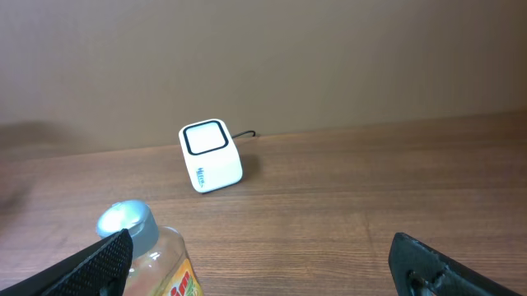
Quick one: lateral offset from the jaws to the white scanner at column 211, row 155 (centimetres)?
The side-to-side move that centers the gripper on the white scanner at column 211, row 155 is 8.6 centimetres left.
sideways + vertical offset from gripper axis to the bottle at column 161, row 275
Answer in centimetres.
To line the gripper up with the bottle at column 161, row 275 in its own frame, it should move 6.3 centimetres left and 7.4 centimetres down.
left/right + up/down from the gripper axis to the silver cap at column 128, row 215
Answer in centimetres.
In gripper coordinates, pointing the fingers straight at the silver cap at column 128, row 215 calls for a shift of 8.0 centimetres left and 3.2 centimetres down.
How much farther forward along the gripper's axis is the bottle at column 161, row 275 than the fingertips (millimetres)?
The remaining forward travel before the fingers are even with the bottle at column 161, row 275 is 48 millimetres.
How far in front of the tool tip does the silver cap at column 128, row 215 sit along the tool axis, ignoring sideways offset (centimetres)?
For the fingertips to be even with the silver cap at column 128, row 215, the arm must advance 5.6 centimetres.
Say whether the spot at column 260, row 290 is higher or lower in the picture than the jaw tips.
The spot at column 260, row 290 is lower in the picture.
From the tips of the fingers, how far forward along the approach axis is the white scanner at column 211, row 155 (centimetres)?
Counting only the direction the gripper points, the white scanner at column 211, row 155 is ahead of the jaw tips by 33.2 centimetres.
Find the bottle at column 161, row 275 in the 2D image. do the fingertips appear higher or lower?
The fingertips are higher in the 2D image.
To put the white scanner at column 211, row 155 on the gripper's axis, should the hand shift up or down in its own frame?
In the gripper frame, pointing straight at the white scanner at column 211, row 155 requires the gripper to move down.
